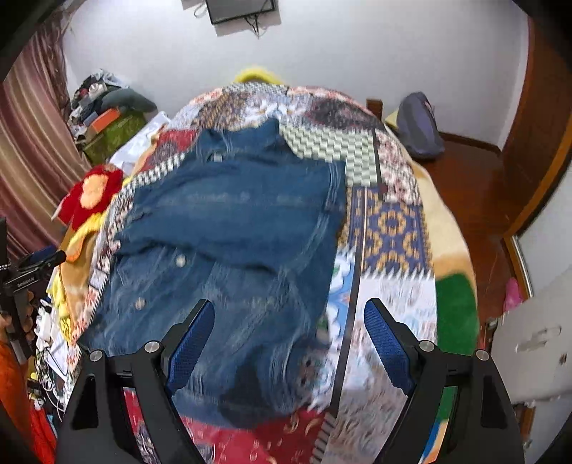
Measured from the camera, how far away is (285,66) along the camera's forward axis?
1.113m

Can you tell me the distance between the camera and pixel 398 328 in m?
0.080

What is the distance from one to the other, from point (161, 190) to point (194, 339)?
416 mm

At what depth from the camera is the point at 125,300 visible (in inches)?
10.54

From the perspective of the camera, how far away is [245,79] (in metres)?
1.188

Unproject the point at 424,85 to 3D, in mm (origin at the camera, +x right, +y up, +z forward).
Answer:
(957, 1098, 1026)

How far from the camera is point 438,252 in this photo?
0.247 metres

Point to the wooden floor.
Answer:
(479, 186)

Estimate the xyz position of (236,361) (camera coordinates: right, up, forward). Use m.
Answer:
(-0.047, -0.107, 0.171)

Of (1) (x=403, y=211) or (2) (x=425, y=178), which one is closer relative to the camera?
(1) (x=403, y=211)

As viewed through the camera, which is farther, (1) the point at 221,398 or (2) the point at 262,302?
(2) the point at 262,302

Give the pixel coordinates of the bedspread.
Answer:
(390, 228)

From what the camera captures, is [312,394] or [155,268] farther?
[155,268]

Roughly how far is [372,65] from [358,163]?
4.096ft

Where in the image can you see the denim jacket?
(232, 221)

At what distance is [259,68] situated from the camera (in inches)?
44.51

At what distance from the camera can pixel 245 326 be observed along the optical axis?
0.227m

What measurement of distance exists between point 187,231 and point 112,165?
28.36 inches

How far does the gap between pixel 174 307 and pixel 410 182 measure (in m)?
0.420

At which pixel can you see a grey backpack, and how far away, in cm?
(418, 125), 109.3 cm

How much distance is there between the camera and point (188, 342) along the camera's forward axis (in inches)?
2.99
